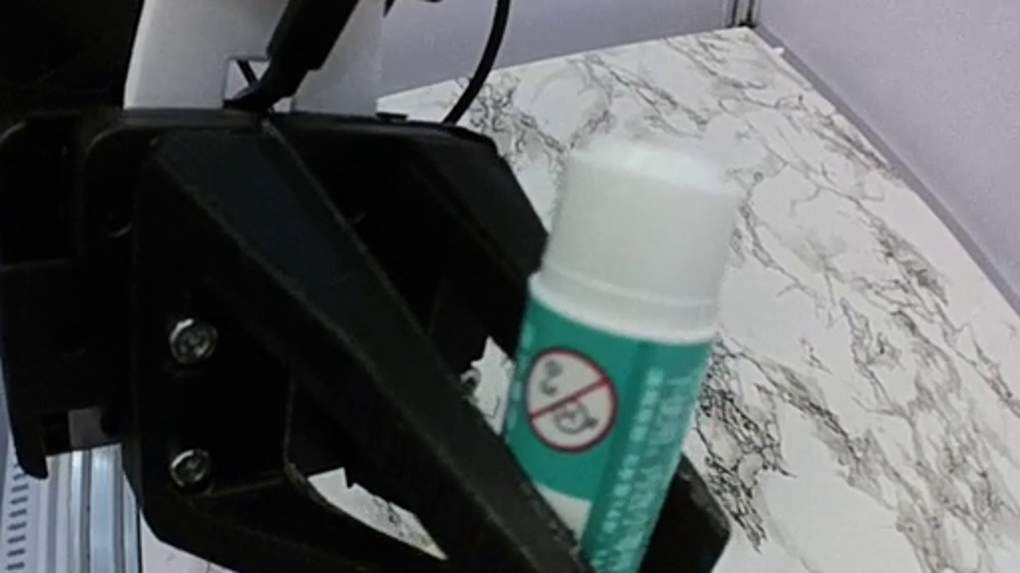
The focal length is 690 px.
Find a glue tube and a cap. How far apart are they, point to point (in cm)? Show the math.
Glue tube: pixel (625, 288), depth ≈ 5.8 cm
Cap: pixel (639, 244), depth ≈ 5.7 cm
Gap in the image plane ≈ 0.4 cm
Depth gap = 5.8 - 5.7 = 0.1 cm
Total distance = sqrt(gap in the image plane^2 + depth gap^2) = sqrt(0.4^2 + 0.1^2) = 0.4 cm
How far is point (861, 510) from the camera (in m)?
0.380
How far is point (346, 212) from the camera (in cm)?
11.7
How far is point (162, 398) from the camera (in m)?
0.090
